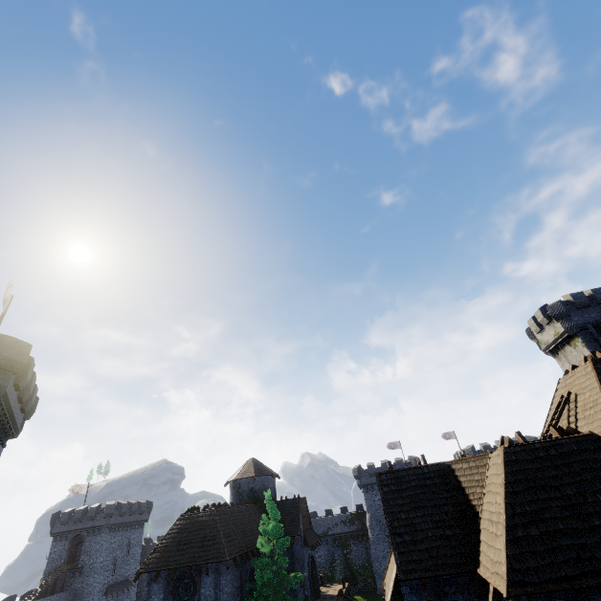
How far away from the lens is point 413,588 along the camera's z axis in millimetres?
10362

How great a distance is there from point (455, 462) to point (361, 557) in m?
53.1

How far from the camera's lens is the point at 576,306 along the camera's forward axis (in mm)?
33441

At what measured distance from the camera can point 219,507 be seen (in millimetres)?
26432

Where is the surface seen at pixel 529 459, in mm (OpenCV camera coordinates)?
(7643, 5308, 10246)

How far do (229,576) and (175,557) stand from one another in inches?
165

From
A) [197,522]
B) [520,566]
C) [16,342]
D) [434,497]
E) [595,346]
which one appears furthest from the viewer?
[595,346]

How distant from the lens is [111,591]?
156 feet

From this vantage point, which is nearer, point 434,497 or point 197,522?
point 434,497

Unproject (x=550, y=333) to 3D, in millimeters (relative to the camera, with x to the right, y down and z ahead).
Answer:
(29318, 3852, 35900)

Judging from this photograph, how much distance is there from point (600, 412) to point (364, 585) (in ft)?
184

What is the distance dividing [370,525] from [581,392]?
49.2 metres

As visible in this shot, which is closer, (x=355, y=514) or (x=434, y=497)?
(x=434, y=497)

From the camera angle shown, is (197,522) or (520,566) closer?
(520,566)

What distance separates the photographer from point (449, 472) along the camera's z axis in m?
12.9

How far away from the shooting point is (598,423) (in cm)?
1222

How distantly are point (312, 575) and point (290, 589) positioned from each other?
15.0 ft

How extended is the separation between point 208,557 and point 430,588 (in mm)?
18311

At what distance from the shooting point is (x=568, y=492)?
9.11m

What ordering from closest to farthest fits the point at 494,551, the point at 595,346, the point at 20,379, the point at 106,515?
the point at 494,551, the point at 20,379, the point at 595,346, the point at 106,515

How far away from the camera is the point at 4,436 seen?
21503 millimetres

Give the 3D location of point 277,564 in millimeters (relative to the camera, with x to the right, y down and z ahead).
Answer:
(-1743, 19603, 22913)

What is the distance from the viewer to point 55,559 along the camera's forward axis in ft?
161
